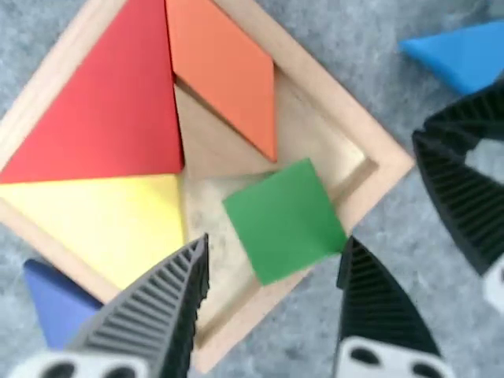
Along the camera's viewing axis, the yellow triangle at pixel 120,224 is 0.137 m out.
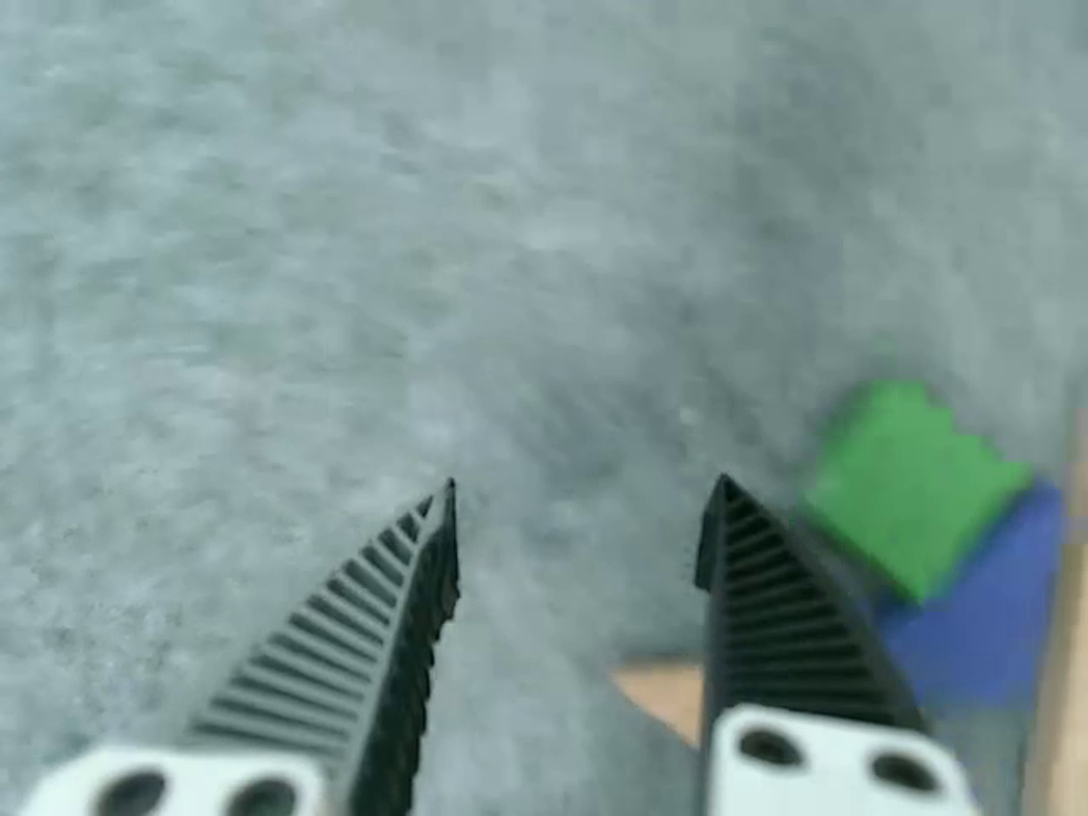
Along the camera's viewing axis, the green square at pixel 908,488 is 0.159 m out.
